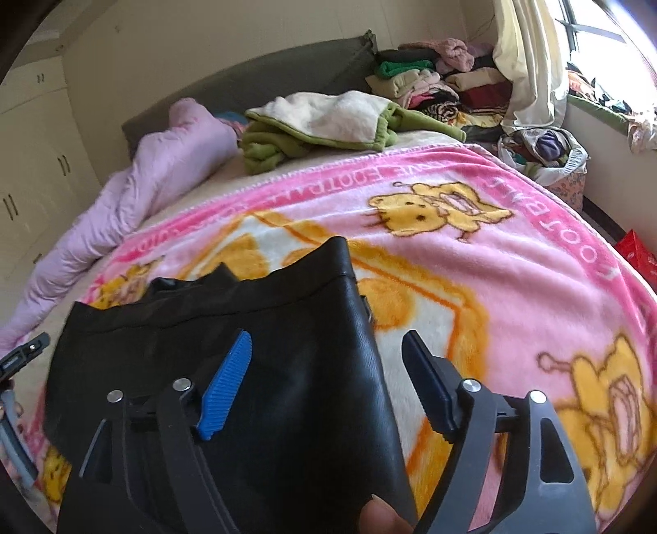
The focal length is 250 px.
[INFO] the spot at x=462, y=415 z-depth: 6.1 cm
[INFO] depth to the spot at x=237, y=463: 10.7 cm
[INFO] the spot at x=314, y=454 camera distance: 10.6 cm
